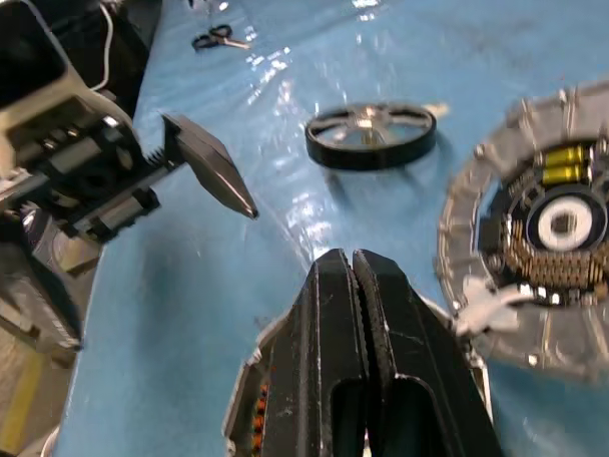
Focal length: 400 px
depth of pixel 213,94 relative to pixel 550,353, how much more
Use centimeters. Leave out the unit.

35.8

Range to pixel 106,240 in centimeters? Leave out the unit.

19.5

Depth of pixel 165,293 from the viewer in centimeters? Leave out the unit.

26.1

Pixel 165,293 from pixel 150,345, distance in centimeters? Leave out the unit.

3.7

